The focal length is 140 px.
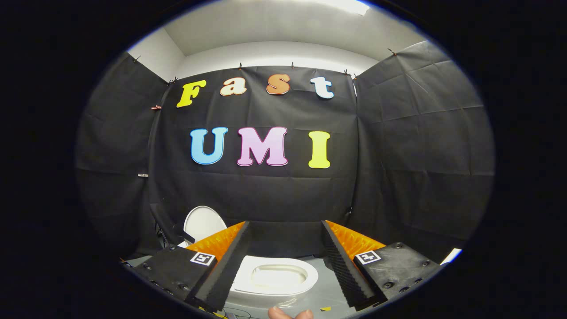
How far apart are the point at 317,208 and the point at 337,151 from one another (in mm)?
525

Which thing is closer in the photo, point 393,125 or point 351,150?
point 393,125

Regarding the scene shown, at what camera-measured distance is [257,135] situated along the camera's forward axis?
40.51 inches

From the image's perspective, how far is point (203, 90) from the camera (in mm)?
1000

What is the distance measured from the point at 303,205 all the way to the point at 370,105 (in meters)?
1.084

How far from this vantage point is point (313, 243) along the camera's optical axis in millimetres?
1041

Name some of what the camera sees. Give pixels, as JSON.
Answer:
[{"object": "toilet bowl", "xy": [277, 277]}]

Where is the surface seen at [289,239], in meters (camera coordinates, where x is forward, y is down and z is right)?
(1.028, 0.746, 0.019)

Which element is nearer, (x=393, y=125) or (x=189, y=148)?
(x=393, y=125)

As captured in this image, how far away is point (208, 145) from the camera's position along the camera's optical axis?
0.992m

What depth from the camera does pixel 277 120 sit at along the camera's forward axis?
1045 millimetres

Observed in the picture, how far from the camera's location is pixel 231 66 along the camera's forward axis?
1043 millimetres

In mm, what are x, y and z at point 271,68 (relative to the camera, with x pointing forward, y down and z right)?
(1064, -1032, -151)

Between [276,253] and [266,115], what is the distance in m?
1.351

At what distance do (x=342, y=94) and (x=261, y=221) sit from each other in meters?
1.433

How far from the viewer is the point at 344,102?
108.9cm

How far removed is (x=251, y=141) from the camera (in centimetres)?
102.4

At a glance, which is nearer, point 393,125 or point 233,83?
point 393,125
